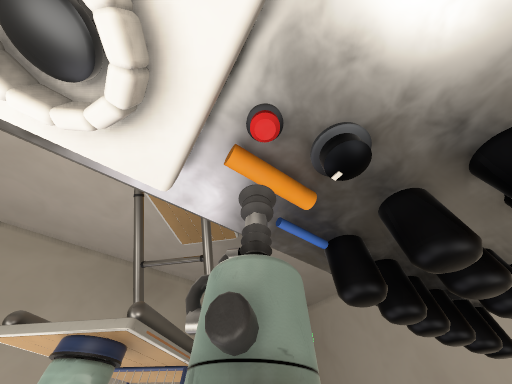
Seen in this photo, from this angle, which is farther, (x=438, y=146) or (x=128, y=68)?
(x=438, y=146)

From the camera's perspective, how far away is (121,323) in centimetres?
47.6

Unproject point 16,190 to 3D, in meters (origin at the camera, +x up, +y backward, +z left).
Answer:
(0.012, -1.455, 1.850)

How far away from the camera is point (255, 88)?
0.793 feet

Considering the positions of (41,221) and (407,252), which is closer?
(407,252)

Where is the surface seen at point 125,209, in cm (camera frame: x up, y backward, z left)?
(-14.5, -156.1, 108.2)

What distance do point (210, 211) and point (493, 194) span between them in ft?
1.713

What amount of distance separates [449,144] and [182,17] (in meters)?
0.382

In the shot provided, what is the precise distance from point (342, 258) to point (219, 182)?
0.942 ft

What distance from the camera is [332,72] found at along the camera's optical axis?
230mm

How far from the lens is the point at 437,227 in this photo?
26.8cm

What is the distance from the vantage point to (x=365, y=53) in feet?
0.714

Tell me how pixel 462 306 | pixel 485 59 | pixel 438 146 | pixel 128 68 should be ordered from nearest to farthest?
pixel 128 68 → pixel 485 59 → pixel 438 146 → pixel 462 306

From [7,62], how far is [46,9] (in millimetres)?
72

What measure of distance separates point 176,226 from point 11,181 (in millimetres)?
1252

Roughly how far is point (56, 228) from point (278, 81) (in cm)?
242.5

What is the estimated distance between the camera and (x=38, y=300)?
1503mm

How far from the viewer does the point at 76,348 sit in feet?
1.556

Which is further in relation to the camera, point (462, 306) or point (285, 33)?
point (462, 306)

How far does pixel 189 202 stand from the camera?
364 mm

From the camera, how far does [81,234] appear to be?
1.772 meters

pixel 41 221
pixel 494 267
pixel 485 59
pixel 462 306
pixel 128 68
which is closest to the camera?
pixel 128 68

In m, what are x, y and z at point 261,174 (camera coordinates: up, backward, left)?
(0.026, -0.281, -0.008)
